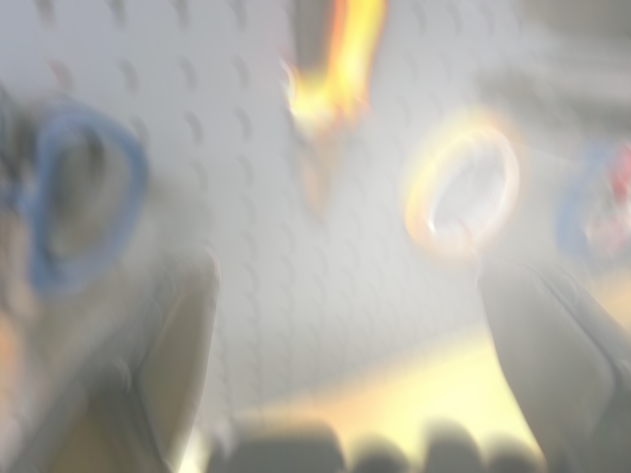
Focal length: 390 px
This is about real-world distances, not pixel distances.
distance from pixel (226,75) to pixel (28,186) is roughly 9.4 cm
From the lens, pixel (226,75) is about 17.9 cm away.
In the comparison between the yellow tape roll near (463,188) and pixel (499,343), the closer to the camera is pixel (499,343).
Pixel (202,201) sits 20.7 cm from the camera.
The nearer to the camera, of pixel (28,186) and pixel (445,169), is pixel (28,186).
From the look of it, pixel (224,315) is 25.6 cm from the camera.
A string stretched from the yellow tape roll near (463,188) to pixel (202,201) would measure 18.5 cm.
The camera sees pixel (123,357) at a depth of 6.3 cm.
